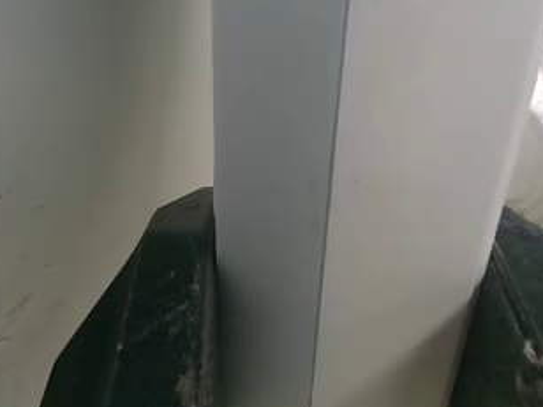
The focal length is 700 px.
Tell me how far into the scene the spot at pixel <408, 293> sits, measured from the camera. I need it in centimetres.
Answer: 7.0
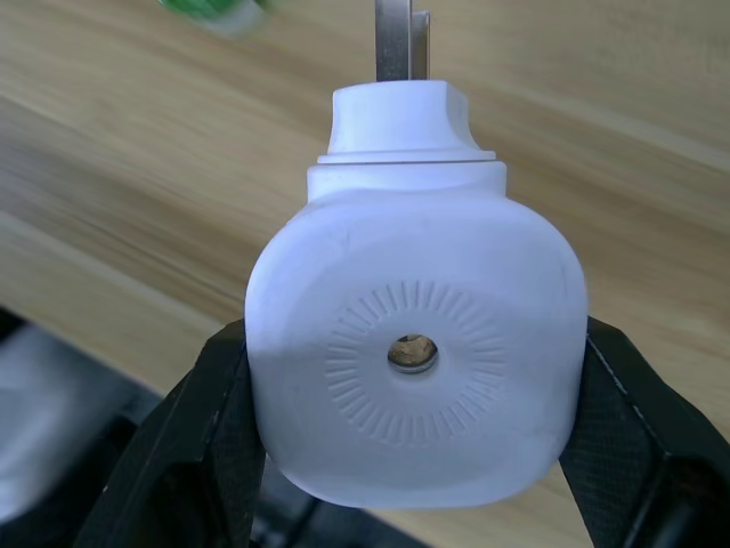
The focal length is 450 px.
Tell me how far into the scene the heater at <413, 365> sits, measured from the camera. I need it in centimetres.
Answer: 7.8
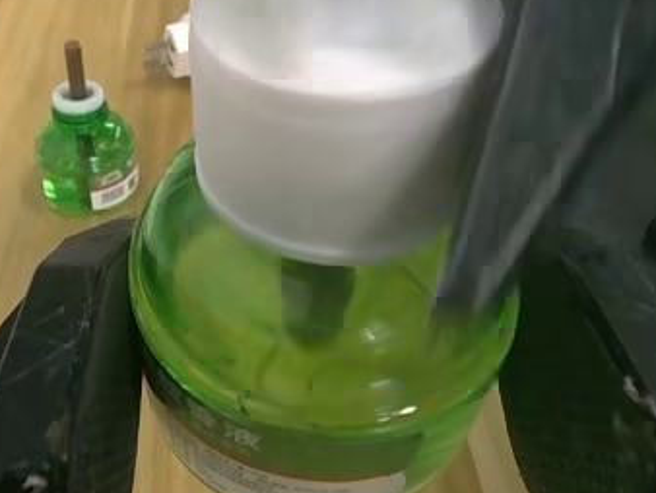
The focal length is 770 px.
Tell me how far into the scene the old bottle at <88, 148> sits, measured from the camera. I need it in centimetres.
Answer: 31.3
